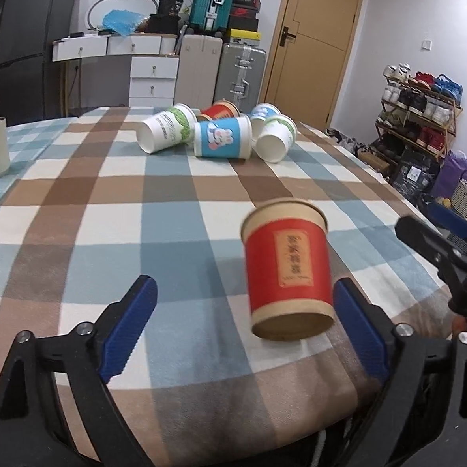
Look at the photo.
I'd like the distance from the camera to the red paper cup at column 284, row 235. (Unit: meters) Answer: Approx. 0.148 m.
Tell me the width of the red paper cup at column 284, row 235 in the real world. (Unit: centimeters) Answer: Approx. 5.2 cm.
